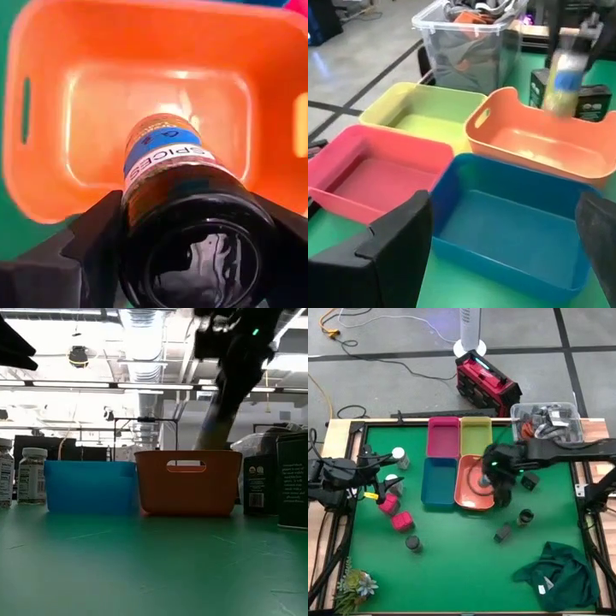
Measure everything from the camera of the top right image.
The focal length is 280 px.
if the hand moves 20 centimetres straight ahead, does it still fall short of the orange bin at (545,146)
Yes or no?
Yes.
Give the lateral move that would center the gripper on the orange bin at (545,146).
10.1 centimetres to the right.
